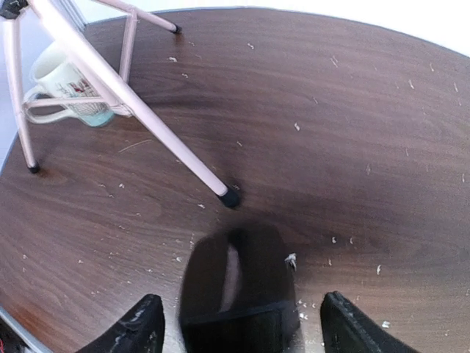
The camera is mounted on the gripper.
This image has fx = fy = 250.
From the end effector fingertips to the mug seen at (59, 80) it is 335 mm.
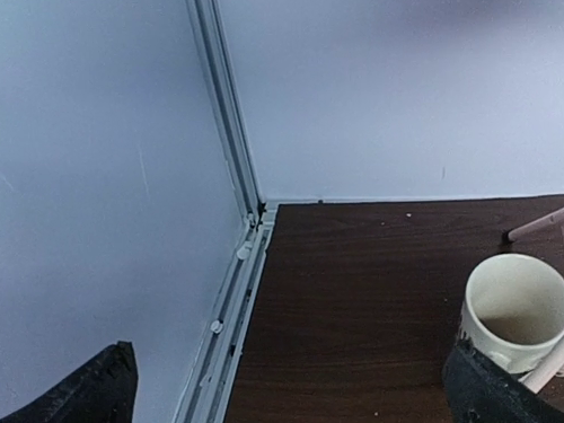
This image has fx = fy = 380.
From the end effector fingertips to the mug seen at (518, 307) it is 293 mm.
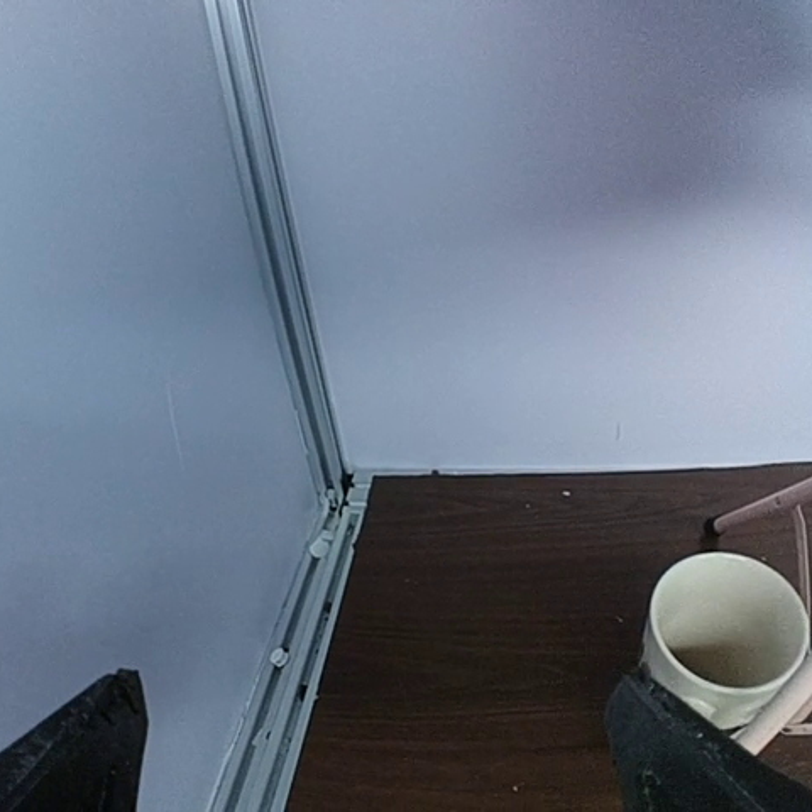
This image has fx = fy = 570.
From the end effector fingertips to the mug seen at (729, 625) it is 296 mm.
